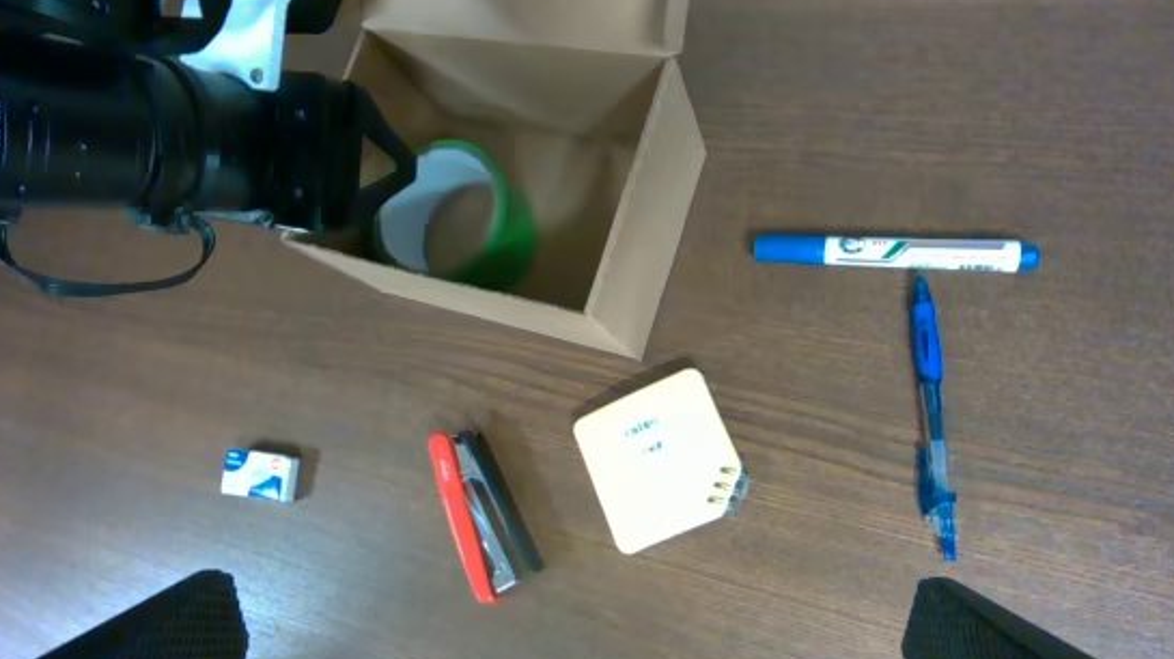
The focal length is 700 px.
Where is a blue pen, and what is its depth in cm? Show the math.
Position in the image: (935, 485)
Edge pixels: (928, 293), (938, 540)
Span in the image = sqrt((938 - 928)**2 + (540 - 293)**2) = 247 px
Physical span ~ 12.4 cm
Depth = focal length * physical span / span in the image = 700 * 12.4 / 247 = 35.1 cm
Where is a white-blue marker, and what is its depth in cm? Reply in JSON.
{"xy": [791, 248], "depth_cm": 38.4}
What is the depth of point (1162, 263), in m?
0.338
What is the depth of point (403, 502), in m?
0.444
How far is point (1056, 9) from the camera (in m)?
0.379
